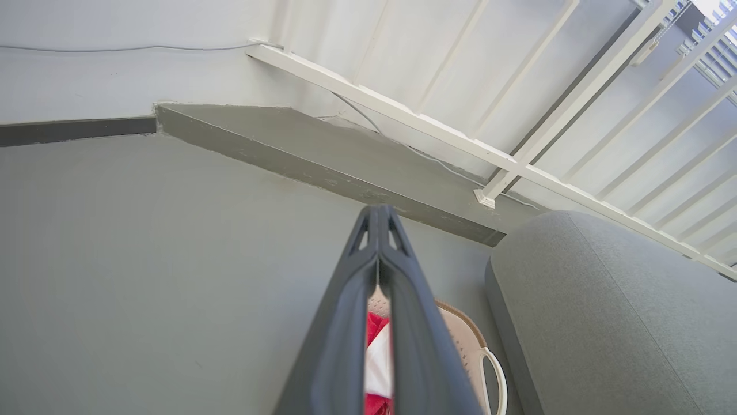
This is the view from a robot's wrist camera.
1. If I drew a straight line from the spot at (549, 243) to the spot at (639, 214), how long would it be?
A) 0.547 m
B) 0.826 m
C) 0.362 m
B) 0.826 m
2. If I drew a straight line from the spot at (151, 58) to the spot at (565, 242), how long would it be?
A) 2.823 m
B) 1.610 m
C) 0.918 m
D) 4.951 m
C) 0.918 m
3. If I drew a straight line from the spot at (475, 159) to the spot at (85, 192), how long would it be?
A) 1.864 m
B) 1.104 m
B) 1.104 m
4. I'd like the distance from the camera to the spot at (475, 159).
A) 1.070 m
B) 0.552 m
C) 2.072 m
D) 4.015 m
A) 1.070 m
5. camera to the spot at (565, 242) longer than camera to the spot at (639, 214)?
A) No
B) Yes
A) No
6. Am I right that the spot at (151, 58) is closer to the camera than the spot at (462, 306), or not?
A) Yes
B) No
A) Yes
